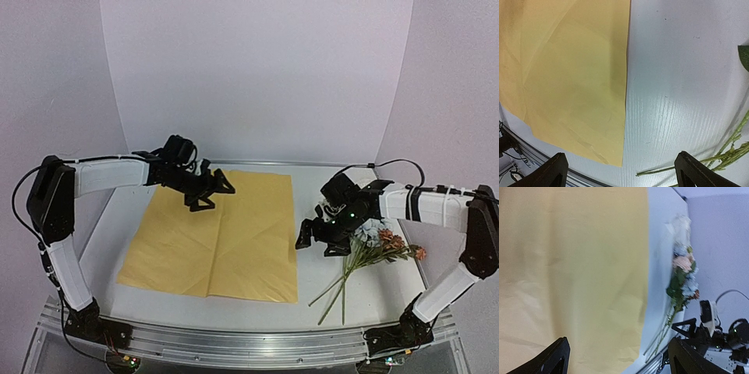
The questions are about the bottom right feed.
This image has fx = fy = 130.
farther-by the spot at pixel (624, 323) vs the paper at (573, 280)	11.0 cm.
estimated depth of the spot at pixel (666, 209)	45.2 cm.
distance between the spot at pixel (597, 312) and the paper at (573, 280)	8.6 cm.
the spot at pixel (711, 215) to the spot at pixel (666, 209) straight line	28.0 cm.
